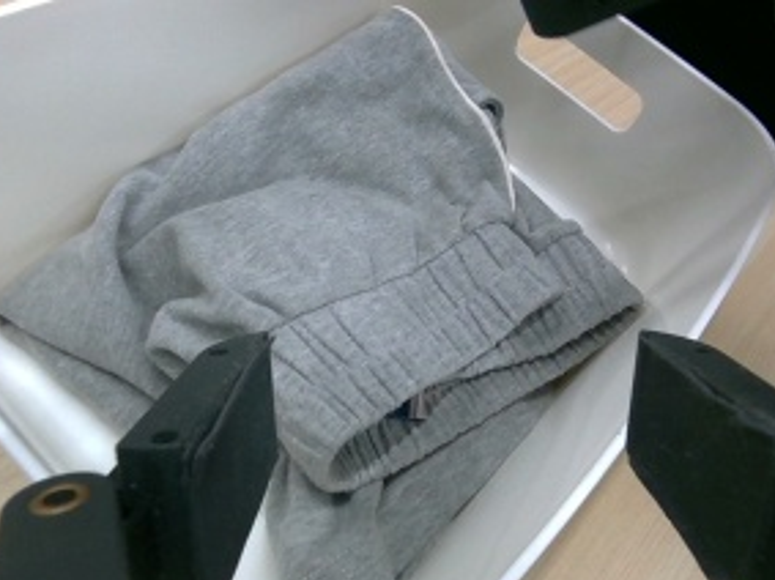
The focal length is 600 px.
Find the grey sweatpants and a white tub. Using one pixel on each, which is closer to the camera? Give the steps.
Grey sweatpants: at (376, 274), depth ≈ 22.1 cm
White tub: at (675, 151), depth ≈ 27.0 cm
Comparison: 22.1 < 27.0
Closer to the camera: grey sweatpants
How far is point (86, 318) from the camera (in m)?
0.200
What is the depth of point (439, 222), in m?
0.248
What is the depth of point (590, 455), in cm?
15.9
